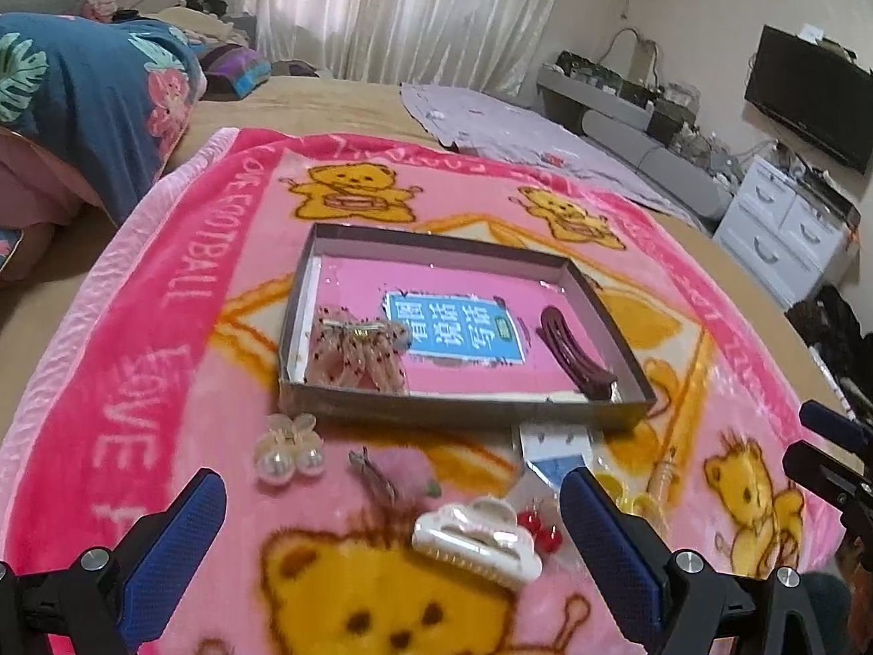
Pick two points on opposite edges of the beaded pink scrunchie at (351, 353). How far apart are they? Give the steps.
True span ≈ 6.8 cm
Edge pixels: (309, 344), (401, 353)
Span in the image = √((401 − 309)² + (353 − 344)²) = 92 px
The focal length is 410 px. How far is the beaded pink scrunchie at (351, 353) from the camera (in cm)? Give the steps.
Depth = focal length × true span / span in the image = 410 × 6.8 / 92 = 30.3 cm
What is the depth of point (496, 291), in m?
0.432
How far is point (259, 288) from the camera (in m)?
0.379
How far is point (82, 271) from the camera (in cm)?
38.0
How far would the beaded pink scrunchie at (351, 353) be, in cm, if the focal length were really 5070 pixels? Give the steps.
Depth = focal length × true span / span in the image = 5070 × 6.8 / 92 = 374.7 cm
